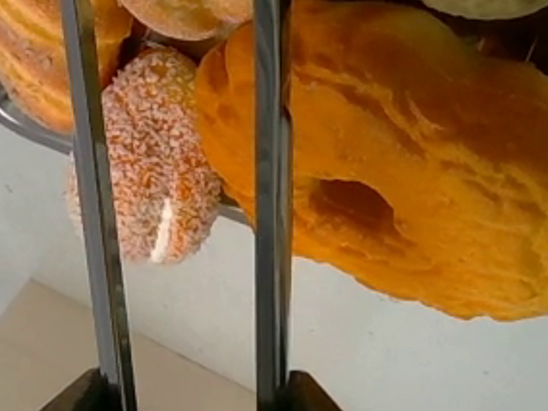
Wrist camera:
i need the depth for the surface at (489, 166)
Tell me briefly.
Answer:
The depth is 7.1 inches.
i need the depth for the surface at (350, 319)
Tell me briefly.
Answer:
The depth is 16.1 inches.
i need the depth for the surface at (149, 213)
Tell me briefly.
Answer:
The depth is 11.4 inches.
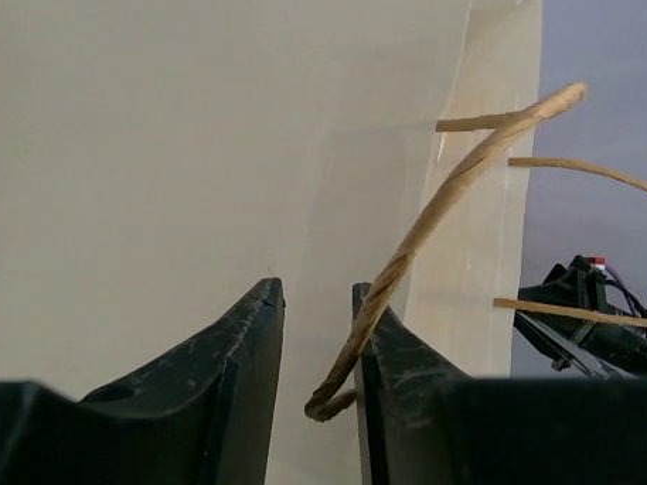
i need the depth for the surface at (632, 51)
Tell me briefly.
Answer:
The depth is 29.5 inches.
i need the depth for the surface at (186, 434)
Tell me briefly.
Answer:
The depth is 2.5 inches.
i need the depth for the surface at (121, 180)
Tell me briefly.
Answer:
The depth is 10.5 inches.
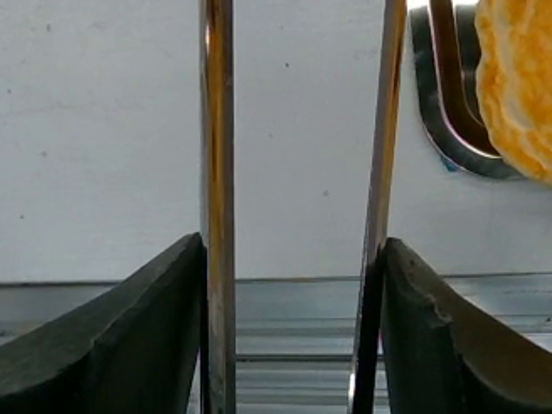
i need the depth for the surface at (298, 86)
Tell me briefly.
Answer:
The depth is 12.2 inches.
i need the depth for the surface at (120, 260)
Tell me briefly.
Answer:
The depth is 14.0 inches.
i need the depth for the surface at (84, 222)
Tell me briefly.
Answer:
The depth is 14.1 inches.
